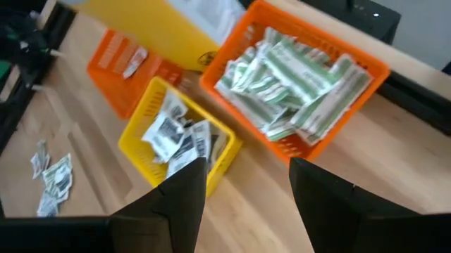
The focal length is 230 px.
How far apart sideways are the gripper tips and the orange basket at pixel [366, 70], and in what direction? I need it in mm. Roughly is fine. Tell me briefly.
Estimate: 106 mm to the right.

if the hand moves 200 mm straight ahead, does it still fall short of the orange basket at pixel [366, 70]
No

Using the camera on my hand, how far up or down is the orange basket at pixel [366, 70] from where I point? I need it in mm. Roughly is fine. Answer in a sentence.
I'd say 33 mm up.

